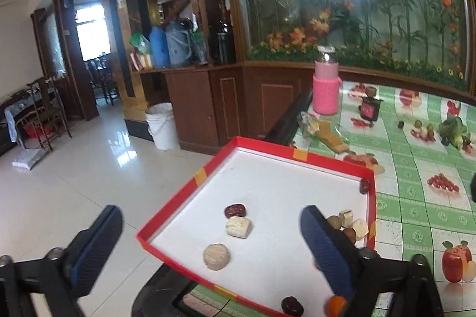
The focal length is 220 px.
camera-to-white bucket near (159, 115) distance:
74.7 inches
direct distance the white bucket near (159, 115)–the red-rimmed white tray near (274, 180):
66.5 inches
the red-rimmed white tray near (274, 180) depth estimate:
13.2 inches
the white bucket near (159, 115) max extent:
17.3 inches
